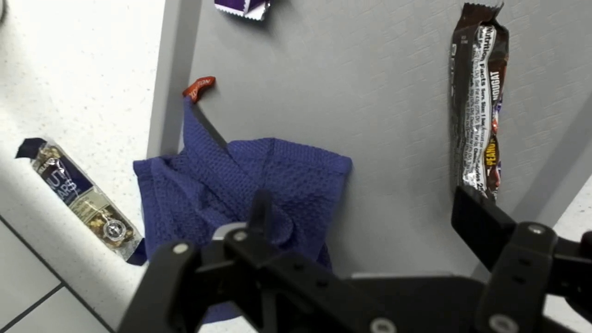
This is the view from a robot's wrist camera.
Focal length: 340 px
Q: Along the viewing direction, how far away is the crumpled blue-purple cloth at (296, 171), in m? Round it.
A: About 0.26 meters.
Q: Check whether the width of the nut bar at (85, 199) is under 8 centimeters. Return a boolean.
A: True
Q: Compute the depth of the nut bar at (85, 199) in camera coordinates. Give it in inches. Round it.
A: About 13 inches.
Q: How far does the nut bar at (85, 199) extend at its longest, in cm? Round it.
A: About 14 centimeters.
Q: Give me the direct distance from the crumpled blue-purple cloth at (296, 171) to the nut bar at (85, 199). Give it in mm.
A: About 218 millimeters.
